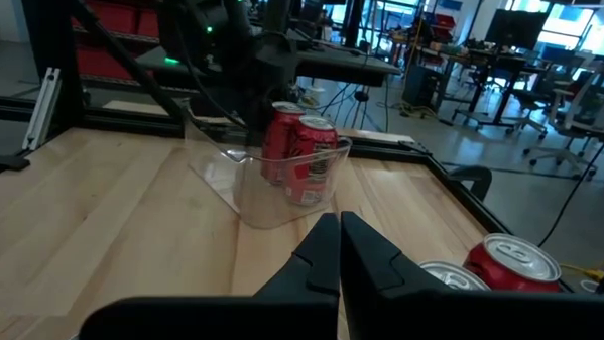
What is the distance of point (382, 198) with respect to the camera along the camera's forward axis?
1.836 ft

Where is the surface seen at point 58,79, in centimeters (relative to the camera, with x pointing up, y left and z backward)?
(15.9, 42.7, -56.8)

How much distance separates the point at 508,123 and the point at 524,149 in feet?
2.09

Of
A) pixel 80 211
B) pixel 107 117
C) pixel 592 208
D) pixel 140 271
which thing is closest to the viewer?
pixel 140 271

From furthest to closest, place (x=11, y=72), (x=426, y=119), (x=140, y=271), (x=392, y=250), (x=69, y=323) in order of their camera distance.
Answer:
(x=426, y=119)
(x=11, y=72)
(x=140, y=271)
(x=69, y=323)
(x=392, y=250)

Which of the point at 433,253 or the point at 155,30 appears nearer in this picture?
the point at 433,253

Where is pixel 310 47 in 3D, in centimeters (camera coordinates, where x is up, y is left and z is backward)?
(41.1, -2.7, -110.4)

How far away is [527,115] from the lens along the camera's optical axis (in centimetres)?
429.2

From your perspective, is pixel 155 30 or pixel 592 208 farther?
pixel 592 208

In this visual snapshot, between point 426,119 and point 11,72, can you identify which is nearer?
point 11,72

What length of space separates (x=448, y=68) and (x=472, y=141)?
125.5 centimetres

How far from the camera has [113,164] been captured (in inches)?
20.38

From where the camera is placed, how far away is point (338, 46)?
1231mm

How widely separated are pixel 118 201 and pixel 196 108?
0.535ft

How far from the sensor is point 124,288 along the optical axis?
0.32 meters

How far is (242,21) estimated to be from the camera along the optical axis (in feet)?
1.32

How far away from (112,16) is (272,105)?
2.61 meters

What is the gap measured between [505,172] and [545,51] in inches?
79.89

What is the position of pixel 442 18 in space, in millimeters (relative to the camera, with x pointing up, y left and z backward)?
(2072, -1919, -4473)

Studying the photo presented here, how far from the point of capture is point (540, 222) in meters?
2.41

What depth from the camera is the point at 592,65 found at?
10.291ft

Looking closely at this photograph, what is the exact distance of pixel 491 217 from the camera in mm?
529

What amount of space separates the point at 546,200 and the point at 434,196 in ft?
9.32
